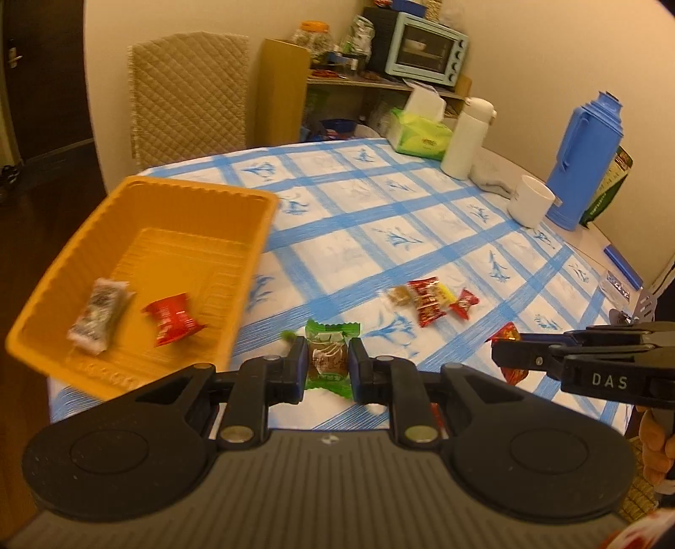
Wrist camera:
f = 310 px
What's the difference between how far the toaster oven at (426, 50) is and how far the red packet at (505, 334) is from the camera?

About 93.7 centimetres.

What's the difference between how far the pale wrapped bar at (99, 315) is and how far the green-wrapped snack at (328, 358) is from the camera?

About 10.8 centimetres.

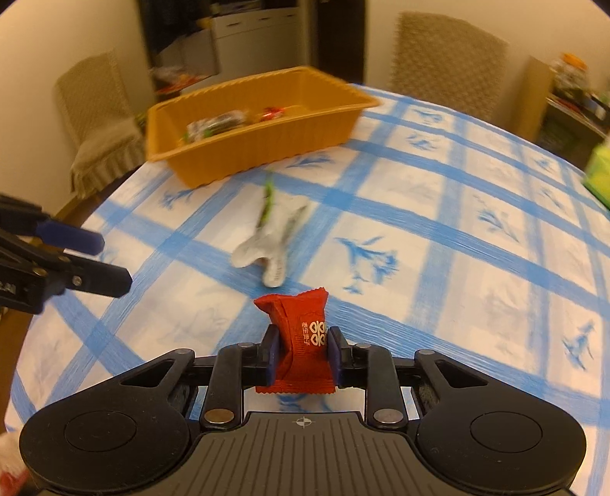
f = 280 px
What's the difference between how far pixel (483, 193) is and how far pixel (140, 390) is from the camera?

About 23.8 centimetres.

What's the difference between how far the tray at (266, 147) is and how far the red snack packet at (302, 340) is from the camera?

About 17.4 centimetres.

